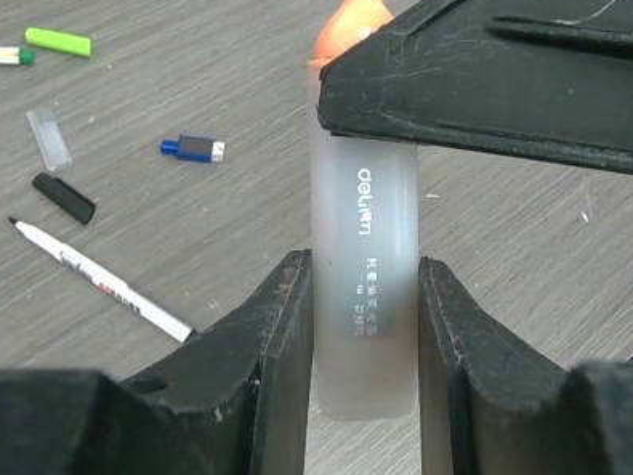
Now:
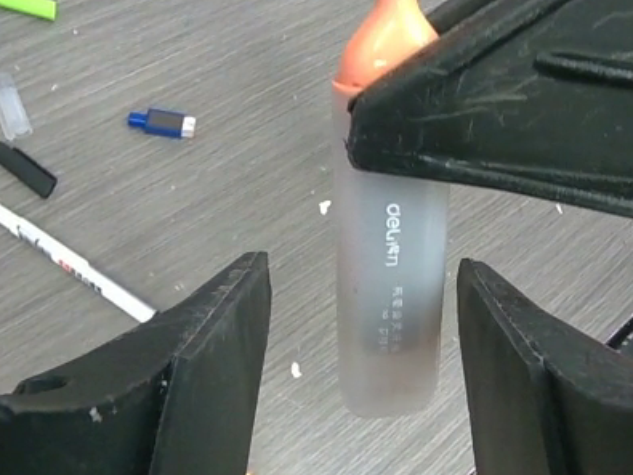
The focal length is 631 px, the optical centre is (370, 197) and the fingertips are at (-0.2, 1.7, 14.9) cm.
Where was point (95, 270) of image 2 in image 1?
[133, 291]
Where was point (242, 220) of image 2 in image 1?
[272, 239]
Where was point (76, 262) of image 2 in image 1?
[115, 284]
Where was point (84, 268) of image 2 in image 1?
[123, 290]
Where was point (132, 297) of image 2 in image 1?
[169, 316]
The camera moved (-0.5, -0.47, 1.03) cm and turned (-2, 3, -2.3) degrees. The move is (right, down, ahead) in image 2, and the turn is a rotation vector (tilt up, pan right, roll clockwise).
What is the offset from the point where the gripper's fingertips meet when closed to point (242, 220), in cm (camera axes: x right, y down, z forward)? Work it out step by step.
Same point in image 1: (272, 239)
Lens distortion: small
Corrected for the turn = (272, 239) rotated by (2, -3, 2.3) degrees = (237, 213)
Shift in y = 213 - 220 = -7 px, too small to triangulate
Depth ~ 39.8 cm
Right of the camera = (x - centre x) * depth / focal length = (242 - 370) * 39.8 / 631 = -8.1 cm
Down from the camera = (y - centre y) * depth / focal length = (220 - 197) * 39.8 / 631 = 1.5 cm
From the fingertips = (right, down, depth) - fingertips = (-8.1, 1.5, 39.8) - (-0.2, 1.7, 14.9) = (-7.9, -0.2, 24.9) cm
Between the fingers? no
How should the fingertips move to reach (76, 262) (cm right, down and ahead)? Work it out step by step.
Same point in image 1: (115, 284)
Lens distortion: small
Corrected for the turn = (115, 284) rotated by (2, -3, 2.3) degrees = (74, 252)
Shift in y = 252 - 262 = -10 px
Pixels from centre = 252 - 197 = 55 px
Depth = (focal length * move down - pixels from centre * move ahead) / shift = (631 * (-0.47) - 55 * 1.03) / (-10) = (-296.57 - 56.65) / (-10) = -353.22 / (-10) = 35.3 cm
Right of the camera ~ -16.7 cm
Down from the camera ~ 3.7 cm
From the fingertips = (right, down, depth) - fingertips = (-16.7, 3.7, 35.3) - (-0.2, 1.7, 14.9) = (-16.5, 2.0, 20.4) cm
Between the fingers? no
